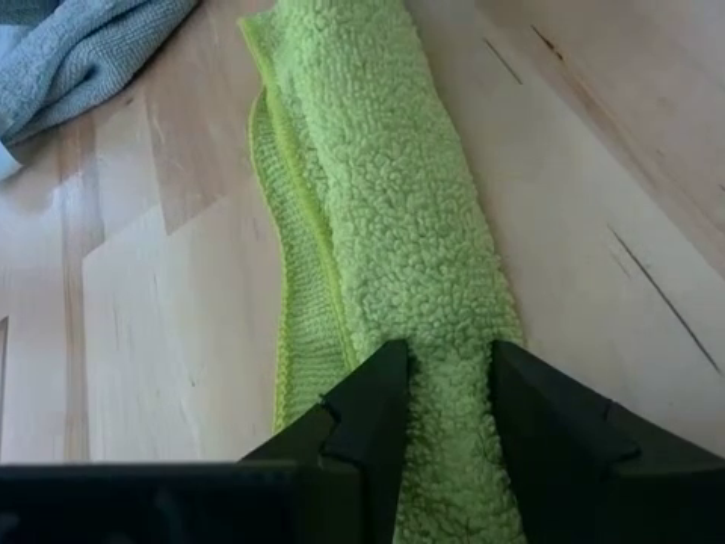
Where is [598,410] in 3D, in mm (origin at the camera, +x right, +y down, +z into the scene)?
(35, 20, 69)

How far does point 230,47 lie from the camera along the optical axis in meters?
0.178

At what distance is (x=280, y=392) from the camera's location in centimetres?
11.8

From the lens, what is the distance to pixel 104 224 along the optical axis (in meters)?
0.176

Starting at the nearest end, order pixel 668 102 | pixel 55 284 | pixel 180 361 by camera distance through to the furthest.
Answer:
1. pixel 668 102
2. pixel 180 361
3. pixel 55 284

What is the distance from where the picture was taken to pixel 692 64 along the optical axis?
0.098m

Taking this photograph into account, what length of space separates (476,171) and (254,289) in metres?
0.066

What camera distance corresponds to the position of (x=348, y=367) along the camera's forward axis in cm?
11.0

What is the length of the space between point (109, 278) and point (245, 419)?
0.076 m

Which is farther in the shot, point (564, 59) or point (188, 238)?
point (188, 238)

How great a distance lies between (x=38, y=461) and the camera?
15.3 cm

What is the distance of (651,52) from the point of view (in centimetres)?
10.3

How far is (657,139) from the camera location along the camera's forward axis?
0.096 meters

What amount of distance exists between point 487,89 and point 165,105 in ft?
0.399

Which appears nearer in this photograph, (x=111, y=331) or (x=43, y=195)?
(x=111, y=331)

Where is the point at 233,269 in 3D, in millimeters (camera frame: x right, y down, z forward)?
(-36, -1, 141)

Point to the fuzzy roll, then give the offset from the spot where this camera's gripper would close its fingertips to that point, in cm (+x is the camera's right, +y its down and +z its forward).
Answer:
[402, 227], offset (-1.1, -3.0, -0.3)

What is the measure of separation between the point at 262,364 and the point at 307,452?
6.7cm
